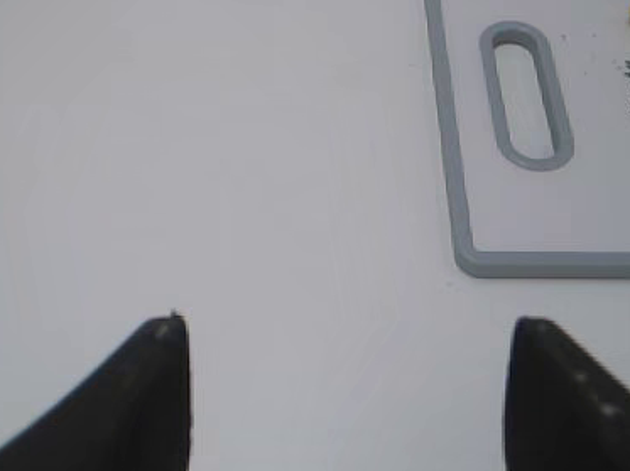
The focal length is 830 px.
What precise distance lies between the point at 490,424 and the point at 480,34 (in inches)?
9.30

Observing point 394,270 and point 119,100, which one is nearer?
point 394,270

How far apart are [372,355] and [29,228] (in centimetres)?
17.6

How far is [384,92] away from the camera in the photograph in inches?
17.98

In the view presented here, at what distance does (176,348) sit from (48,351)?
10.86 inches

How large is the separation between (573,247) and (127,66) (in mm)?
263

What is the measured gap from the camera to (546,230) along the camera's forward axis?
39.7 centimetres

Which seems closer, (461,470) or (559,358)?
(559,358)

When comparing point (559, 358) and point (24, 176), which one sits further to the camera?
point (24, 176)

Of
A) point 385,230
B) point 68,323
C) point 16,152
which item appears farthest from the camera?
point 16,152

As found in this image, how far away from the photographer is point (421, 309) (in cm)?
37.8

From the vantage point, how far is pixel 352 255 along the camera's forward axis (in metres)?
0.395

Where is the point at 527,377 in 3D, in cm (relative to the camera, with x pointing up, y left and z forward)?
(-1.8, -2.7, 10.7)

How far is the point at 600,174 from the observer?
416 mm

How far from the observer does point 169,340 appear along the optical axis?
110 mm

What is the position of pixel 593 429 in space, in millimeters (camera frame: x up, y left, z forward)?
(-20, -29, 88)

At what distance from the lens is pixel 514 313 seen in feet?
1.236

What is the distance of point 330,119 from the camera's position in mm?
445

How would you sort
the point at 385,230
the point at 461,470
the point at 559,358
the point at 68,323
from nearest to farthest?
the point at 559,358, the point at 461,470, the point at 68,323, the point at 385,230

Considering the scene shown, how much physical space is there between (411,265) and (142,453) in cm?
29.9

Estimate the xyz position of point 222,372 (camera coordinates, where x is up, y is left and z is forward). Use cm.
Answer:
(-5.8, 3.9, 36.1)

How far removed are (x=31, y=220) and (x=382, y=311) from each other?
0.576 feet

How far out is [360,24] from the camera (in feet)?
1.606
